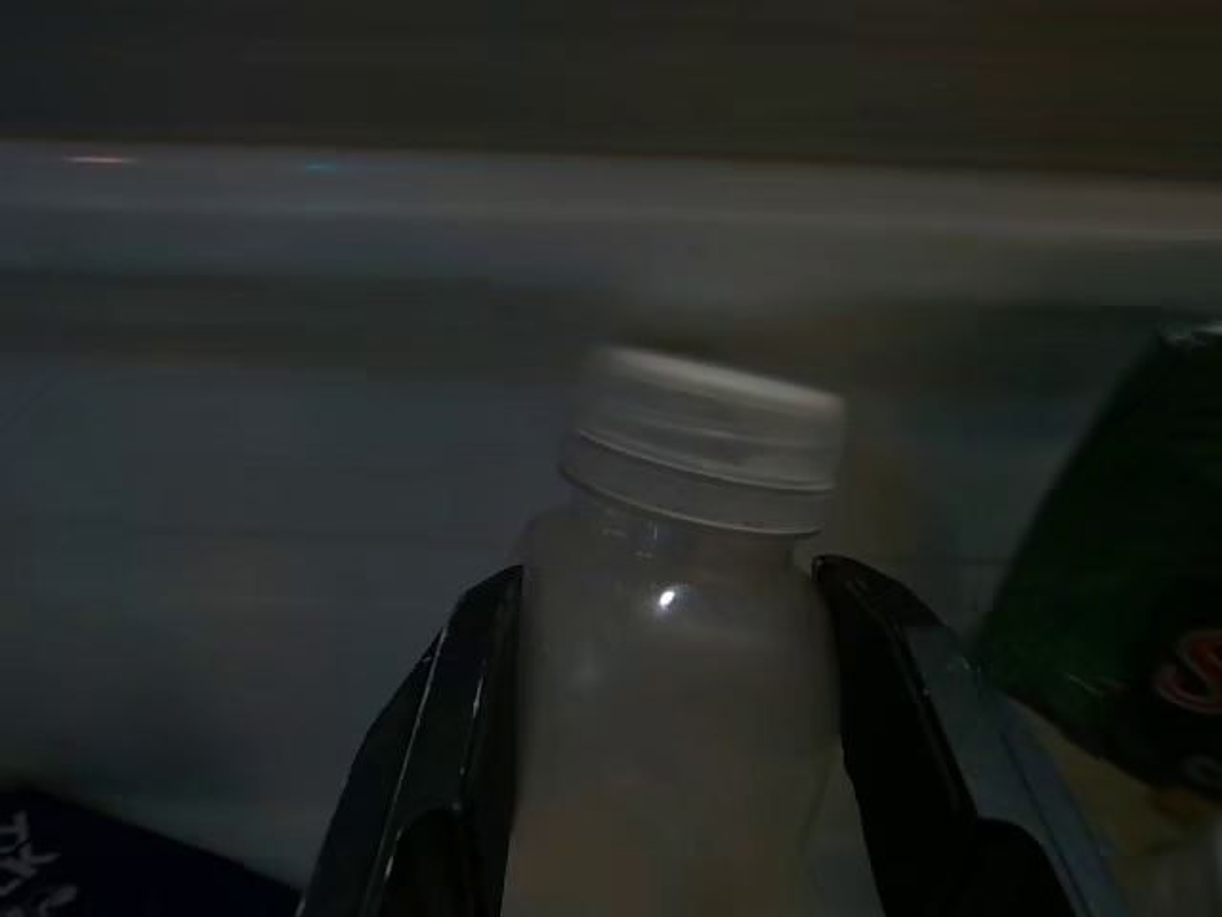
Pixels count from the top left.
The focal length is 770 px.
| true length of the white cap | 0.031 m |
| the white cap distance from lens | 0.088 m |
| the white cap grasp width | 0.017 m |
